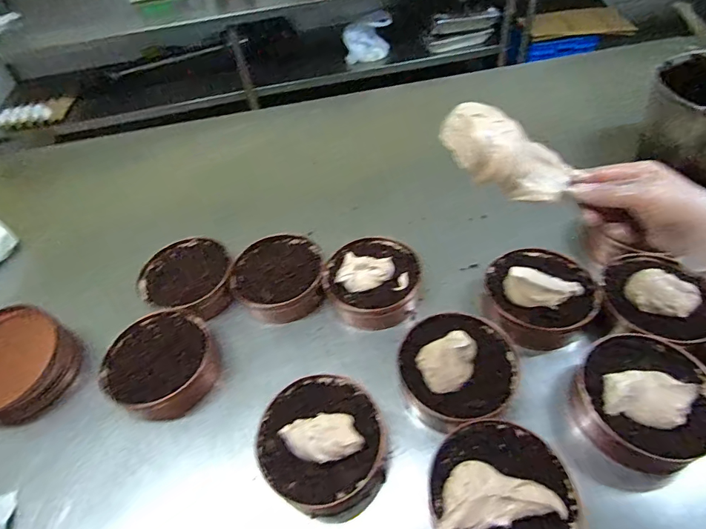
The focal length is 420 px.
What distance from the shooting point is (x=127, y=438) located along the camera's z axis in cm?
55.8

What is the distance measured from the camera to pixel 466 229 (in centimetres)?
79.8

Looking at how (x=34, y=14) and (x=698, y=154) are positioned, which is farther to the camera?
(x=34, y=14)

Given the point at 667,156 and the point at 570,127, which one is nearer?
the point at 667,156

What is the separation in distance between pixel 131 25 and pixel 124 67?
0.193 meters

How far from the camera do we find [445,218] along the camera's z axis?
80.8cm

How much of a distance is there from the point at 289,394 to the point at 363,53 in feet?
6.307

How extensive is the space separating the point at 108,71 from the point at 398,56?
1418 millimetres

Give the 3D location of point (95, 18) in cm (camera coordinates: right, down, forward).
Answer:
(-121.8, -116.4, 202.6)

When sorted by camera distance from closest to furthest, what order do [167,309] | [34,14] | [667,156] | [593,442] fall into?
[593,442], [167,309], [667,156], [34,14]

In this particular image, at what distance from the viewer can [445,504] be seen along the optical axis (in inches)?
17.20

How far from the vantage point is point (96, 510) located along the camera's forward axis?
507mm

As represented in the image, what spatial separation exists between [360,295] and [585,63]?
102.3 cm

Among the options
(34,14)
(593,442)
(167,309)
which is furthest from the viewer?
(34,14)

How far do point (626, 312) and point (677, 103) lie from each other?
363mm

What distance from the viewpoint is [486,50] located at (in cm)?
214.9

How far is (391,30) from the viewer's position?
2.028m

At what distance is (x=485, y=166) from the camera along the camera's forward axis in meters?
0.370

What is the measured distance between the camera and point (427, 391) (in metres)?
0.522

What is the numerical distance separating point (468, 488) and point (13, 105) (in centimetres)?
238.9

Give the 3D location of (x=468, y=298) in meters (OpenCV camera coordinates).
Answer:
(0.174, 0.051, 0.628)

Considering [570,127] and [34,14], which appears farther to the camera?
[34,14]

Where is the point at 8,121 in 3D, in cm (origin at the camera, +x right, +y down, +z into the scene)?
(-152.0, -63.4, 189.9)
